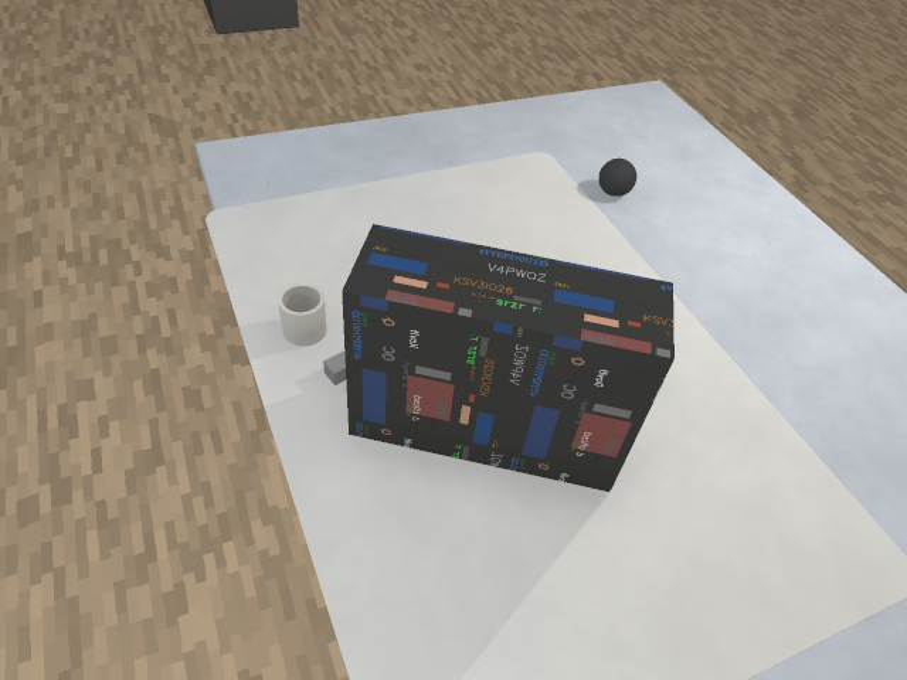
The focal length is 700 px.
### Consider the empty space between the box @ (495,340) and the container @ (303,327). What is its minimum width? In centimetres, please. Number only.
6

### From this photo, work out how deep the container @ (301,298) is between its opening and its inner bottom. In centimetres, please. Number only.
4

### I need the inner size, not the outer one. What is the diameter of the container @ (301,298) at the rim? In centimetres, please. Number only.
3

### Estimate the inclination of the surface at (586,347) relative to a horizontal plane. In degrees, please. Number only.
88

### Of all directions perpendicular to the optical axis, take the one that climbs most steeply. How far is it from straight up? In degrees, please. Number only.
47

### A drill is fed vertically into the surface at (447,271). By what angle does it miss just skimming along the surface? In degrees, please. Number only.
90

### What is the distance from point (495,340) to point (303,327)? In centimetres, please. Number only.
22

